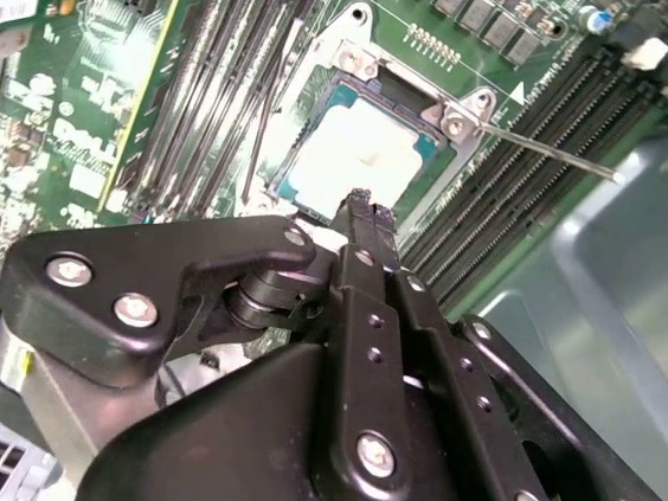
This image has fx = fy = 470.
- line length the surface at x=423, y=40 to the surface at x=256, y=76: 6.2 centimetres.
- the surface at x=84, y=32 depth estimate: 16.9 centimetres.
- depth reading for the surface at x=2, y=328: 6.7 centimetres.
- the surface at x=51, y=432 z-depth: 6.3 centimetres.
- Euclidean the surface at x=135, y=326–the surface at x=2, y=328: 2.0 centimetres.
